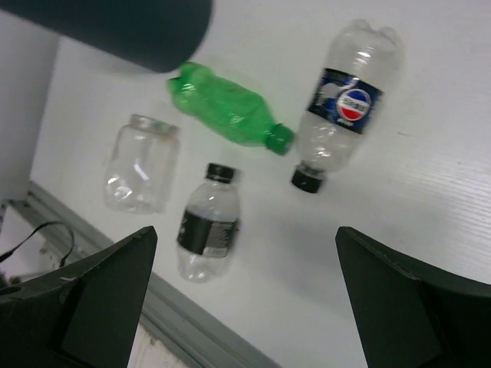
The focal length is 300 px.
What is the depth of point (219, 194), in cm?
33.8
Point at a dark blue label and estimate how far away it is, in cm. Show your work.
Location: (343, 100)
Opposite edges: (317, 86), (370, 113)
Span in pixels = √((370 − 317)² + (113 − 86)²) = 59 px
Real span ≈ 5.1 cm
Depth = focal length × real span ÷ span in pixels = 300 × 5.1 ÷ 59 = 25.9 cm
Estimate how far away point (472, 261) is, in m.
0.243
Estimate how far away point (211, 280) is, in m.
0.353
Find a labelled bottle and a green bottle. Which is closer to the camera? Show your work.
Labelled bottle: pixel (364, 60), depth ≈ 24.5 cm
Green bottle: pixel (231, 109), depth ≈ 32.8 cm
Compare the depths: 24.5 < 32.8
Closer: labelled bottle
